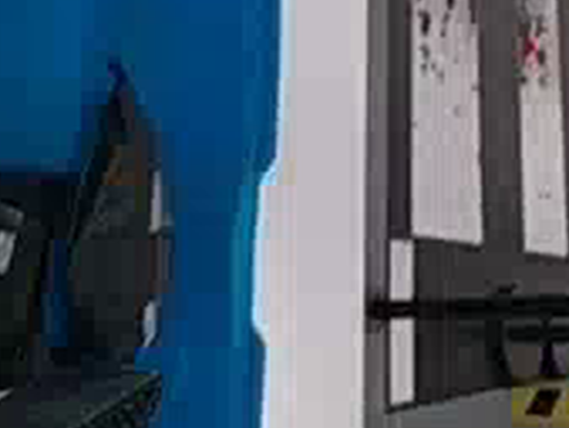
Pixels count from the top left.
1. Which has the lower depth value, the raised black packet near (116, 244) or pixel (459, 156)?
the raised black packet near (116, 244)
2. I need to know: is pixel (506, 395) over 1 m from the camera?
yep
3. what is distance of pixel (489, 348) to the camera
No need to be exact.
roughly 2.2 m
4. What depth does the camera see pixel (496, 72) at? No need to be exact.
roughly 2.4 m
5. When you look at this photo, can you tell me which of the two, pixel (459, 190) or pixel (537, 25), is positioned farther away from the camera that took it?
pixel (537, 25)
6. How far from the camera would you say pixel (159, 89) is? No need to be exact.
roughly 0.4 m
